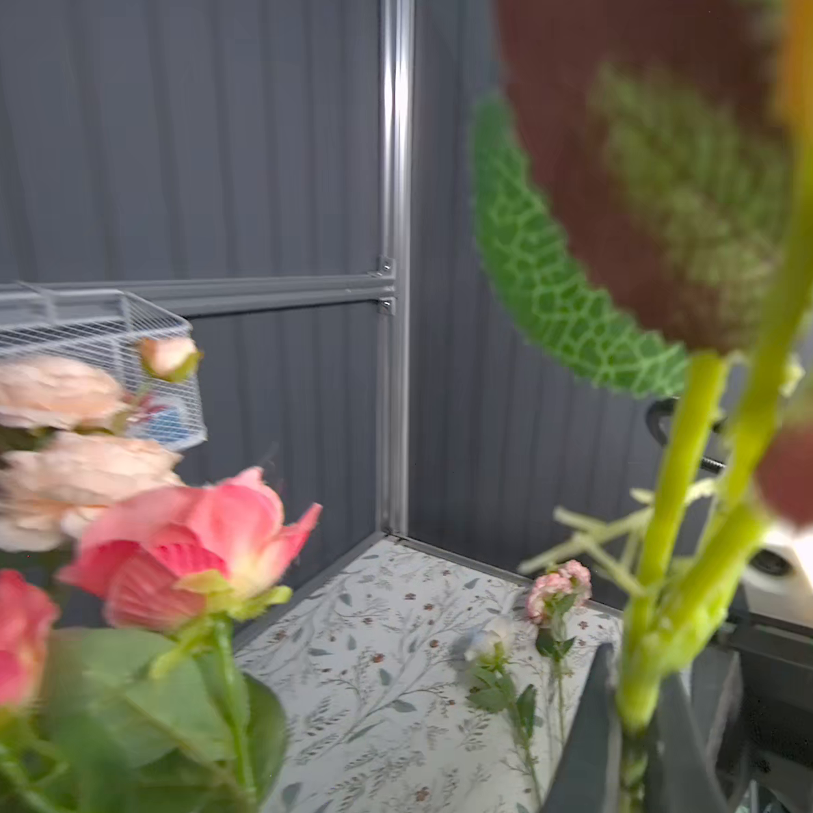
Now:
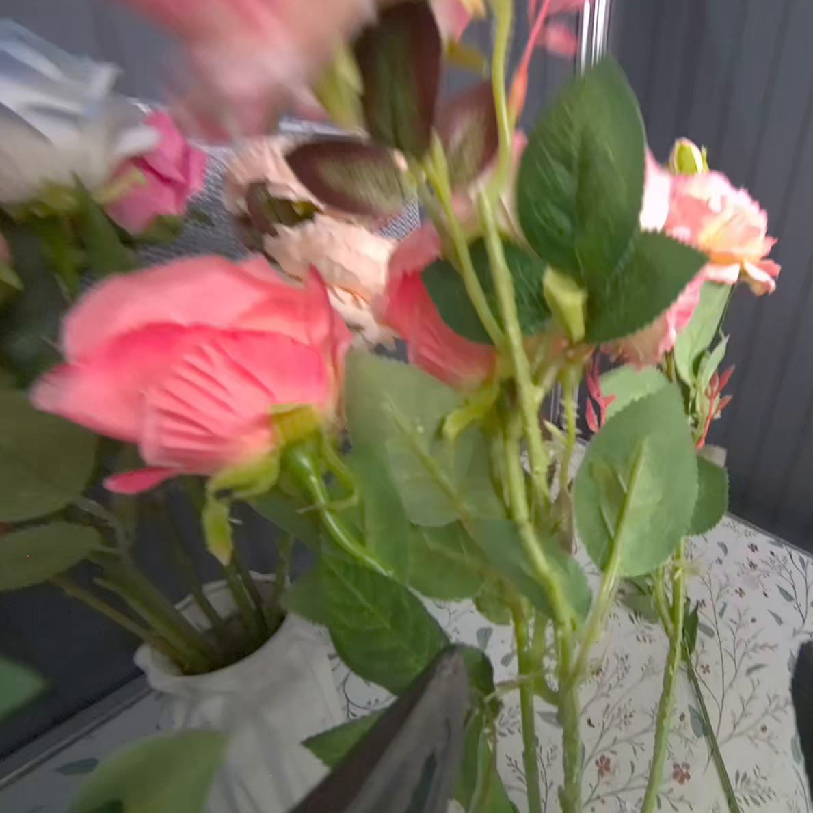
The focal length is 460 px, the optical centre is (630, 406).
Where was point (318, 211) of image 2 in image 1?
[62, 433]
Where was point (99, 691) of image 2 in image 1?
out of view
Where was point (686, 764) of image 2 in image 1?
out of view
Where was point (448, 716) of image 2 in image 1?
on the gripper
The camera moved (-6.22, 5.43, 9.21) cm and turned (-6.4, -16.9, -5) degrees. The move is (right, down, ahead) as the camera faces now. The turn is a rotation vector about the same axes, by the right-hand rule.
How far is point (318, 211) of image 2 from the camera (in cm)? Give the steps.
Same point in image 1: (62, 433)
Lens distortion: small, but non-square pixels can throw off triangulation
Estimated depth ~ 25.6 cm
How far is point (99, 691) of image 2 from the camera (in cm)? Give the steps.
Same point in image 1: out of view, so can't triangulate
Estimated depth ~ 44.3 cm
